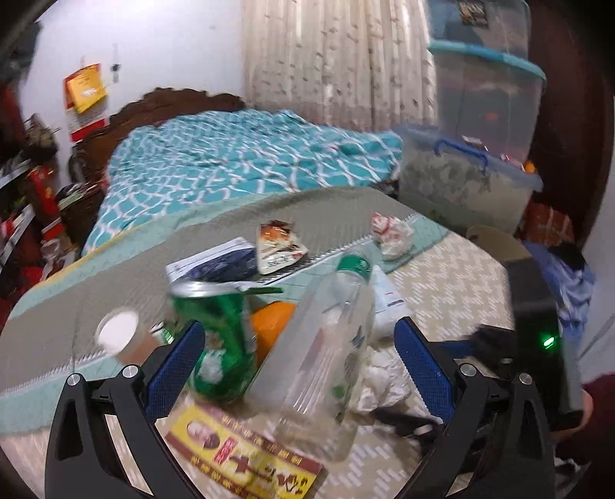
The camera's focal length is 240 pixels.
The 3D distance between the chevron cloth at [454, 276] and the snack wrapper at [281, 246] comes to 29 centimeters.
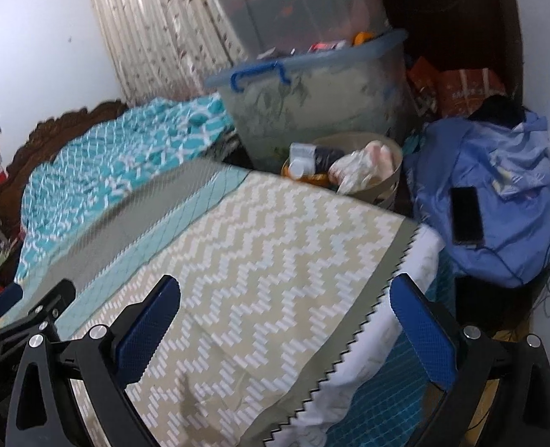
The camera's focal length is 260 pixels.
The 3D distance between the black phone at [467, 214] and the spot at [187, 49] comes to 176 centimeters.
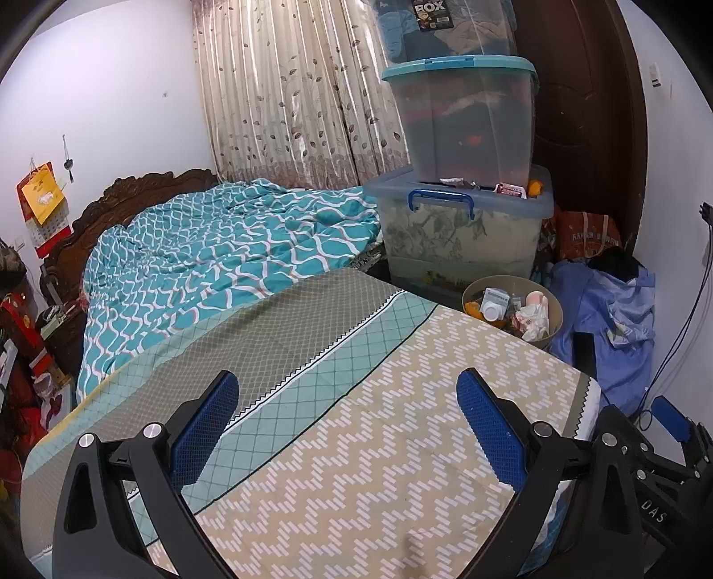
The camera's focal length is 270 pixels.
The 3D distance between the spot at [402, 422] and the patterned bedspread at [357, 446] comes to 6 centimeters.
